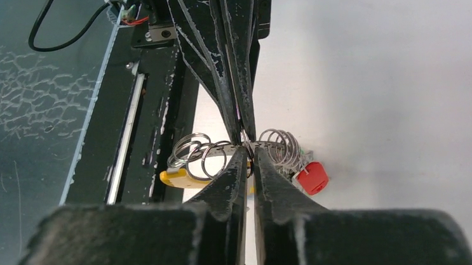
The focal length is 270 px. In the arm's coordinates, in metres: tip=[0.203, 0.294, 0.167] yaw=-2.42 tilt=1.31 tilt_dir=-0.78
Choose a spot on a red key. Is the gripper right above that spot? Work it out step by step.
Red key: pixel (312, 178)
Where the gripper would land: (287, 196)
Error right in the image ≈ 0.028 m
Error up in the image ≈ 0.012 m
Image right, in the arm's axes = (cos(yaw), sin(yaw)) = (cos(-2.42), sin(-2.42)) = (-0.751, -0.661)
Image up, in the arm's axes = (-sin(yaw), cos(yaw)) = (0.661, -0.751)
Move = error right × image right + error up × image up = 0.028 × (-0.751, -0.661) + 0.012 × (0.661, -0.751) = (-0.013, -0.028) m
Target = tip + move = (0.203, 0.294) + (-0.013, -0.028) = (0.190, 0.266) m
Length of the move = √((-0.013)² + (-0.028)²) = 0.031 m
Lined up (within 0.02 m)? 0.031 ≥ 0.02, so no
